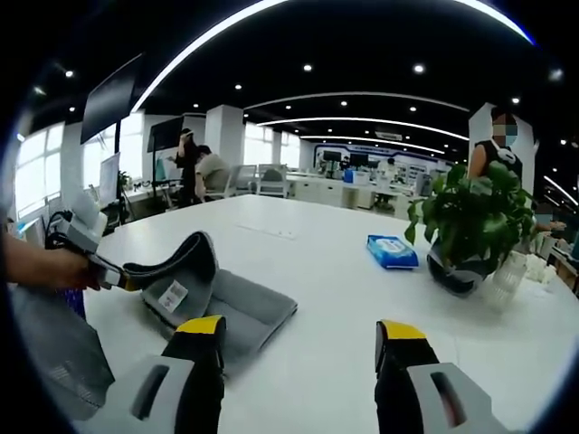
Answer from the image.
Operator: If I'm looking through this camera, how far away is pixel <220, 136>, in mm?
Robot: ~3483 mm
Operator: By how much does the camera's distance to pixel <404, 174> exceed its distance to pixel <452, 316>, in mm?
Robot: ~4855 mm
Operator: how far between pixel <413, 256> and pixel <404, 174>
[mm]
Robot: ~5874 mm
